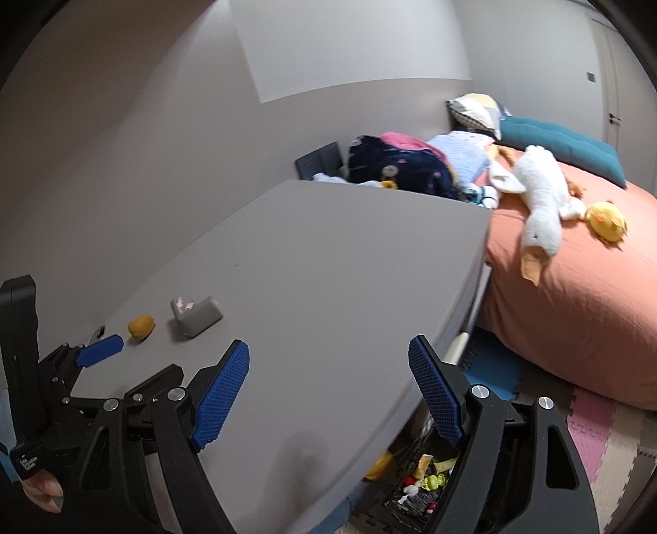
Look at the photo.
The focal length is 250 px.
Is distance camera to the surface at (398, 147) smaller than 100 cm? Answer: yes
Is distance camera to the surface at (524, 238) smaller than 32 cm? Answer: no
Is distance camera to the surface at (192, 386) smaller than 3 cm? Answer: no
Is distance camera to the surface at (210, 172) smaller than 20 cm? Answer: no
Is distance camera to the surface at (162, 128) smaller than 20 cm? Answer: no
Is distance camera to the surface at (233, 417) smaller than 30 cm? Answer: yes
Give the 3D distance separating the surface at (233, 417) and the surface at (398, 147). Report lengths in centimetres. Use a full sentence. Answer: Between the surface at (233, 417) and the surface at (398, 147), the distance is 71.0 cm.
